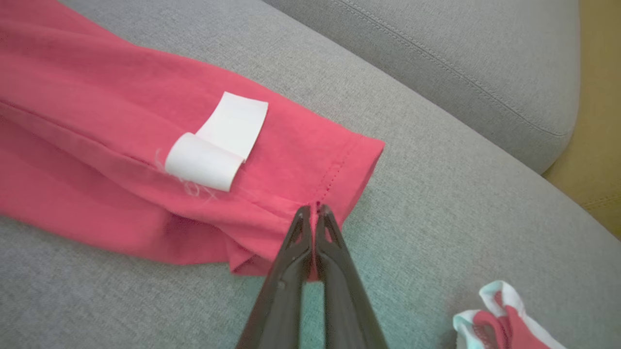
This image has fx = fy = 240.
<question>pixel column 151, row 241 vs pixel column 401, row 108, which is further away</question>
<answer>pixel column 401, row 108</answer>
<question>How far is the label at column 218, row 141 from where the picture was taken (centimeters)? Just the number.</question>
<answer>11.5</answer>
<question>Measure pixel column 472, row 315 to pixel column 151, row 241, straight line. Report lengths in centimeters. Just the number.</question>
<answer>15.8</answer>
